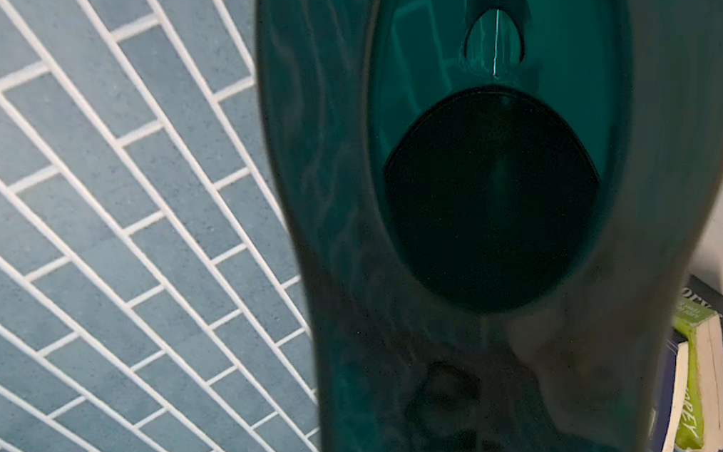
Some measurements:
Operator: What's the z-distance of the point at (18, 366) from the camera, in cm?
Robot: 50.2 cm, roughly.
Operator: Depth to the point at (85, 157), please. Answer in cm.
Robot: Estimated at 43.9 cm.
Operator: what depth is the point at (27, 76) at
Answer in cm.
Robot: Somewhere near 40.5 cm.
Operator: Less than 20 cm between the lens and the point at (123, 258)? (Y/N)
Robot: N
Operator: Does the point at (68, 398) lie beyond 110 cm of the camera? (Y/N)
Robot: N
